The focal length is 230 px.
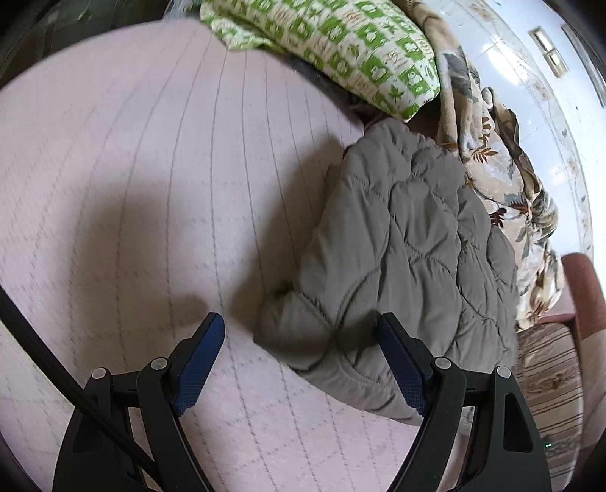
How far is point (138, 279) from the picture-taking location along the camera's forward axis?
0.117 meters

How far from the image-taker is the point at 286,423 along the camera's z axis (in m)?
0.134

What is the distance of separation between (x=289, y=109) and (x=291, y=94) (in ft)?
0.156

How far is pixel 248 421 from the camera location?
0.121 metres

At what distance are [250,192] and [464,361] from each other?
228 mm

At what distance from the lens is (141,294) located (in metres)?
0.115

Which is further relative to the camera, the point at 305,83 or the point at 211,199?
the point at 305,83

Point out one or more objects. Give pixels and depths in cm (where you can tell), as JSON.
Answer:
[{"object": "grey quilted jacket", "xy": [409, 242], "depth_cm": 15.5}, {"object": "striped sofa cushion", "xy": [549, 379]}, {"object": "green-and-white patterned pillow", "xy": [356, 49]}, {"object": "pink quilted bed cover", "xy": [133, 170], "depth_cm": 13.7}, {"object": "leaf-print blanket", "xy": [504, 189]}]

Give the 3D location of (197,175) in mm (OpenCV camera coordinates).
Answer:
(-85, -63, 169)

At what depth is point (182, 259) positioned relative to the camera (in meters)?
0.140

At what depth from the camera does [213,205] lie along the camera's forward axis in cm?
16.8

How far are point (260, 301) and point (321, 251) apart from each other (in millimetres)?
64

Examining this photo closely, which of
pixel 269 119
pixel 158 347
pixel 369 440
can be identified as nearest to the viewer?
pixel 158 347

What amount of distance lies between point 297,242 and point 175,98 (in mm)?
208

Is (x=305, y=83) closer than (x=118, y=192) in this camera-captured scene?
No

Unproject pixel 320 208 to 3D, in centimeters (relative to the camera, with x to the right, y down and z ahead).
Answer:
(1.9, -4.6, 23.8)

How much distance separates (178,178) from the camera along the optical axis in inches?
6.24

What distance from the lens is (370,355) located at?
111 millimetres
